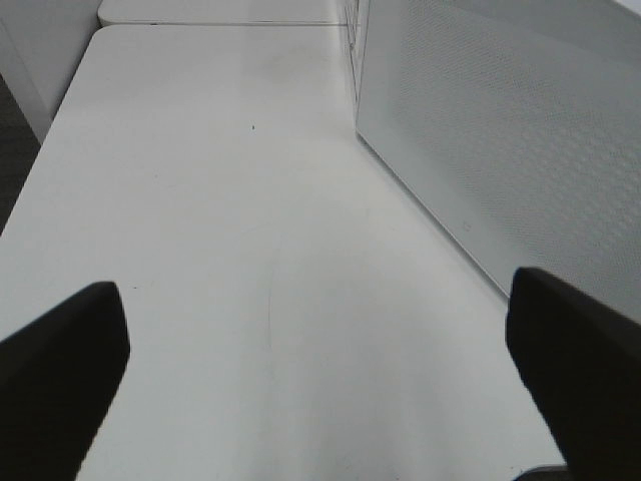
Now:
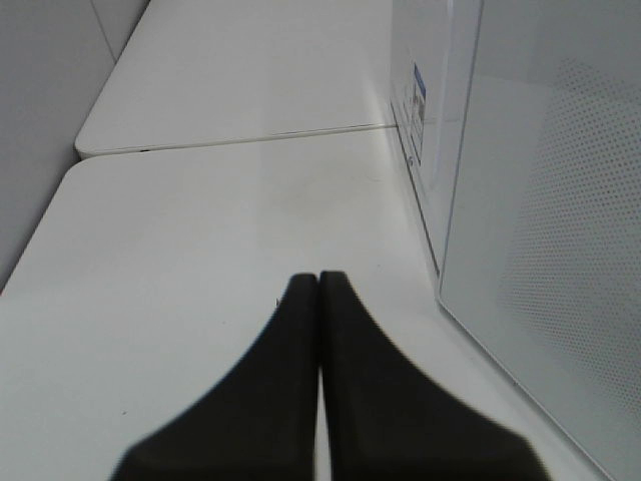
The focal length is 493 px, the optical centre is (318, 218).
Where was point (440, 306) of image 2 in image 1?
[357, 134]
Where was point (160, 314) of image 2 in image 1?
[174, 129]
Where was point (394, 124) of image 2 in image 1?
[345, 23]
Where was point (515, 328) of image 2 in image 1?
[391, 136]
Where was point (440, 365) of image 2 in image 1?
[351, 166]
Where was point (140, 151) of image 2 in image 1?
[150, 24]
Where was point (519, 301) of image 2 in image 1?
[393, 117]
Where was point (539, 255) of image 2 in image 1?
[401, 84]
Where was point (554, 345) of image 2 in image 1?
[407, 139]
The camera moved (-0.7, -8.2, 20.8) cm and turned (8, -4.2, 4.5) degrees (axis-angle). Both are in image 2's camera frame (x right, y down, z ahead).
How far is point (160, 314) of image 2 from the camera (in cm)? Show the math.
Match in image 1: (174, 129)
Lens distortion: small
With the camera's turn undone = (174, 129) rotated by (-8, 4.2, -4.5) degrees = (211, 209)
Shift in y = 209 - 314 = -105 px
Pixels from centre = 209 - 218 = -9 px
Depth = (focal length · move down - pixels from centre · move ahead) / shift = (493 · (-8.2) - (-9) · 20.8) / (-105) = (-4042.6 - (-187.2)) / (-105) = -3855.4 / (-105) = 36.7 cm
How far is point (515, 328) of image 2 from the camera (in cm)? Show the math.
Match in image 1: (391, 136)
Lens distortion: small
With the camera's turn undone = (391, 136) rotated by (-8, 4.2, -4.5) degrees = (423, 198)
Shift in y = 198 - 328 = -130 px
Pixels from centre = 198 - 218 = -20 px
Depth = (focal length · move down - pixels from centre · move ahead) / shift = (493 · (-8.2) - (-20) · 20.8) / (-130) = (-4042.6 - (-416)) / (-130) = -3626.6 / (-130) = 27.9 cm
